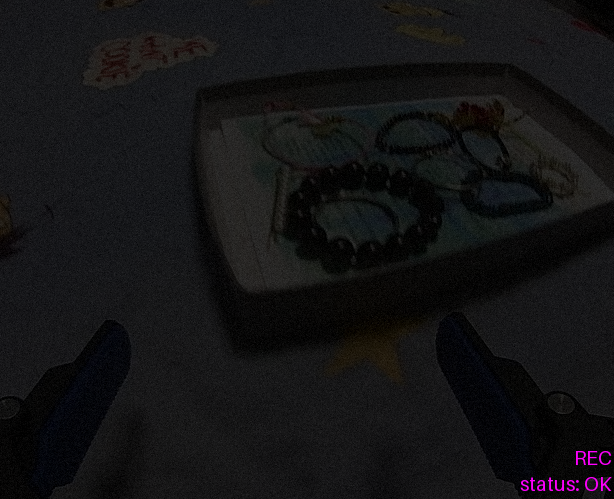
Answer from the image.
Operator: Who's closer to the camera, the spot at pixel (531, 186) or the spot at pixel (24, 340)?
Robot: the spot at pixel (24, 340)
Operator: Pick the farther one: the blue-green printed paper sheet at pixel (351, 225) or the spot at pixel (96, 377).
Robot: the blue-green printed paper sheet at pixel (351, 225)
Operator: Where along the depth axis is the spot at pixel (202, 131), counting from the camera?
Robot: 24.5 centimeters
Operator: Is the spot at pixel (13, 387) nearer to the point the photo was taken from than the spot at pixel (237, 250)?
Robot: yes
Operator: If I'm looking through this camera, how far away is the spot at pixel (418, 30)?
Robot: 47.4 centimeters
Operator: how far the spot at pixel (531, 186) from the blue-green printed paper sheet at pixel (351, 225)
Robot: 13.9 centimeters
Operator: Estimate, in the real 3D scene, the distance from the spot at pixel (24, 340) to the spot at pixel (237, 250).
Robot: 11.5 centimeters
